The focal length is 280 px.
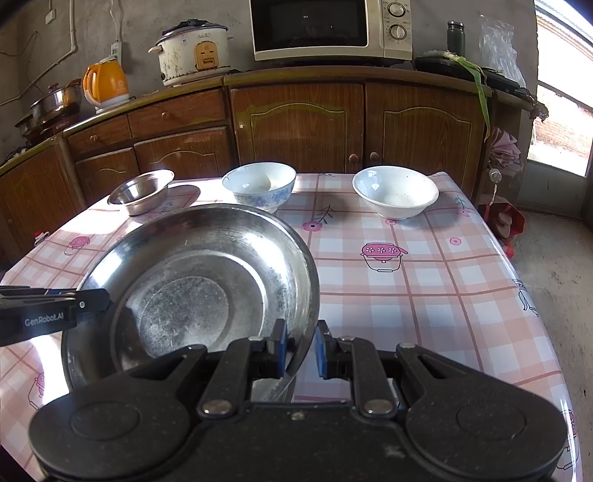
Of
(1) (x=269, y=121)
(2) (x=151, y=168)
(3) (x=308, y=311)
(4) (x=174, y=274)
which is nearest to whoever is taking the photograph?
(3) (x=308, y=311)

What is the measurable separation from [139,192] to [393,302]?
0.602 metres

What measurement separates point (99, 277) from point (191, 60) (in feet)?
2.959

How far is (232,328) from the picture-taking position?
0.176 m

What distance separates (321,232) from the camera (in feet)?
1.440

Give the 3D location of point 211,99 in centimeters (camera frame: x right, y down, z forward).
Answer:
(-25.2, -47.3, 68.6)

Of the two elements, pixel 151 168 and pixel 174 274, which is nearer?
pixel 174 274

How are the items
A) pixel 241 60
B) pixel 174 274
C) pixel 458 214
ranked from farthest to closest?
pixel 241 60 > pixel 458 214 > pixel 174 274

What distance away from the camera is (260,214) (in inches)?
8.07

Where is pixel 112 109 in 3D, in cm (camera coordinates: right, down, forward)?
(-65.4, -53.4, 70.7)

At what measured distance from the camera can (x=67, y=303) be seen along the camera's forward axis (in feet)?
0.504

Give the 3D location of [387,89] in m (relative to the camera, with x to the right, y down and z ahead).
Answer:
(0.240, -0.457, 0.605)

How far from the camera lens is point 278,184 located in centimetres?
51.2

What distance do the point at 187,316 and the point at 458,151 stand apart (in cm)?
82.3

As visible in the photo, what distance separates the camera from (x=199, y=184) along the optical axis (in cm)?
61.6

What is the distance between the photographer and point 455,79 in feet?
1.757

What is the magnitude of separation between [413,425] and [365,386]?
19 mm

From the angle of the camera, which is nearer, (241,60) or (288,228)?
(288,228)

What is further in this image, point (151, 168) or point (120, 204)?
point (151, 168)

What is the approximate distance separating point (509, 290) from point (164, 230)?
40.9 cm

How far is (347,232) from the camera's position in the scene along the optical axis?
1.426 feet

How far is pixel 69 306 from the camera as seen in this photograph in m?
0.155

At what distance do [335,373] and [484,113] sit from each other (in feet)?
2.602
